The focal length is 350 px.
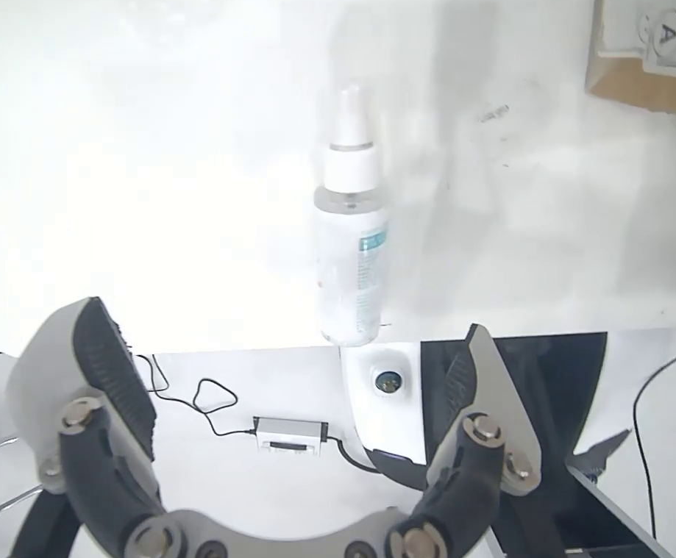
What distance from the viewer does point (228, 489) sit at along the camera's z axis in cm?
148.2

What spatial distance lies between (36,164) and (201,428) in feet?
4.323

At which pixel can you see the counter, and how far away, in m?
[51,138], 0.186 m

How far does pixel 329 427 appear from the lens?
4.243 ft

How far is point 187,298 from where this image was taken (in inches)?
9.76

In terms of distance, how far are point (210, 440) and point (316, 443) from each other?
0.443 meters

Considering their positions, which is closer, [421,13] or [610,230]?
[421,13]

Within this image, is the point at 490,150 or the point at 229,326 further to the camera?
the point at 229,326

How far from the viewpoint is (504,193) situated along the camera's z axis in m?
0.210

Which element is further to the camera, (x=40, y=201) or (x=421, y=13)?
(x=40, y=201)

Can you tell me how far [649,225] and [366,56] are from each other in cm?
18.7

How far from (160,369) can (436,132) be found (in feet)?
3.976

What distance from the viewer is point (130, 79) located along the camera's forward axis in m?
0.173

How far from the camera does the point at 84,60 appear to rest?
0.167 metres

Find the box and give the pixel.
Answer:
(642, 84)

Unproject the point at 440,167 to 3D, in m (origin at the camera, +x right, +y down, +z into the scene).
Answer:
(0.054, -0.060, 0.201)

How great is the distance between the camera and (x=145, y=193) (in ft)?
0.675

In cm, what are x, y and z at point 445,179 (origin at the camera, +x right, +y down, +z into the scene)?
(5.8, -5.4, 20.5)

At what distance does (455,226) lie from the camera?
0.722 feet
